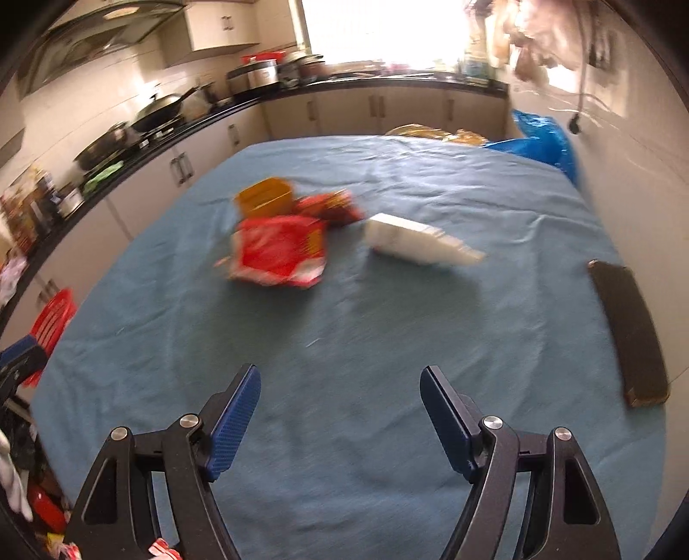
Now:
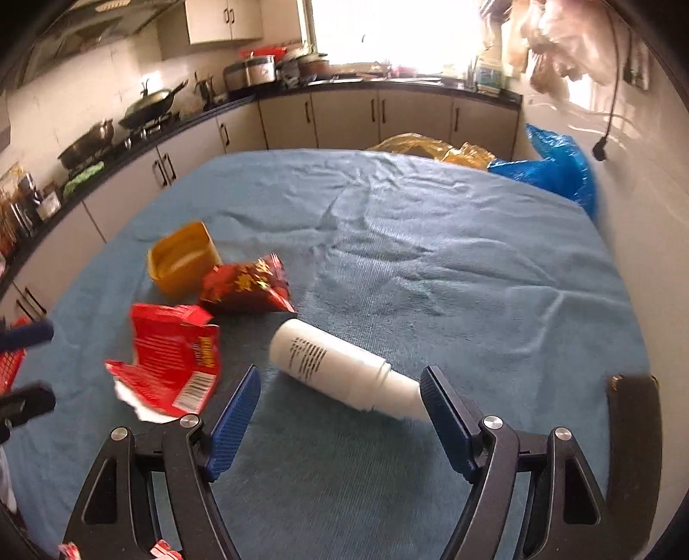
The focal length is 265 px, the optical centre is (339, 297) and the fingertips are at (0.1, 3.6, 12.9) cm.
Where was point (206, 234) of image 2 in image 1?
[283, 185]
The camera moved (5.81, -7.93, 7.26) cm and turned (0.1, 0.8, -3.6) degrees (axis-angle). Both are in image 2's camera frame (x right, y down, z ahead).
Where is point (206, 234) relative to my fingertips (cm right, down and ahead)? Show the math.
In image 1: (283, 185)
Lens distortion: too large to triangulate
Estimated depth ≈ 21.6 cm
Right of the camera ≈ -12.3 cm
Down from the camera ≈ -5.8 cm
From the fingertips = (right, down, depth) - fingertips = (-12.3, -5.8, 21.6) - (0.1, 3.6, 12.9) = (-12.4, -9.4, 8.7) cm
Is that point where the fingertips would close? no
